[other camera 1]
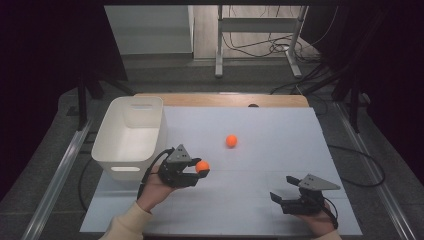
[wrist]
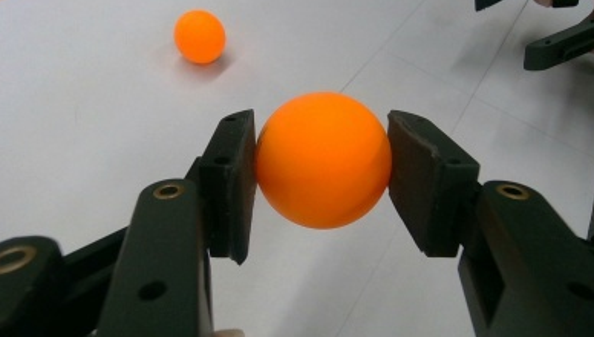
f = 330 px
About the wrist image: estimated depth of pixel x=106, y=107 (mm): 246
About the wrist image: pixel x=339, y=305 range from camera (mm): 187
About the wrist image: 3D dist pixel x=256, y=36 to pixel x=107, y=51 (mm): 126
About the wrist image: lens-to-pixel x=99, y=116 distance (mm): 241
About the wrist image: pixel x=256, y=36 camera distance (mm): 303
